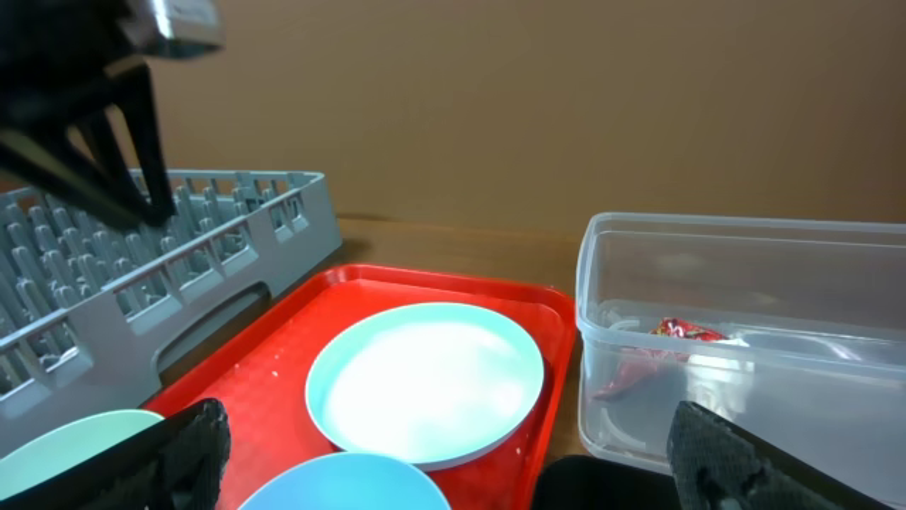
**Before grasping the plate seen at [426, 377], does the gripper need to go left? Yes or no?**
yes

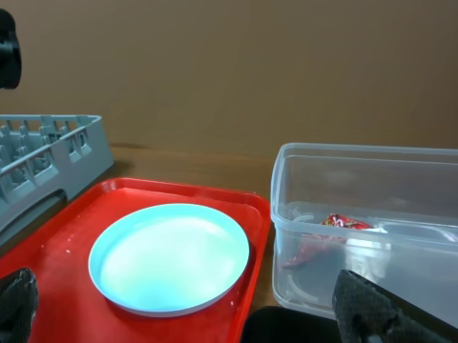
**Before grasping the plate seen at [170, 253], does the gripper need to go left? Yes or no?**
yes

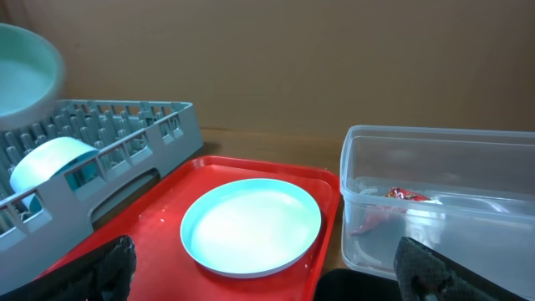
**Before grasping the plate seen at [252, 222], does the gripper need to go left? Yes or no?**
yes

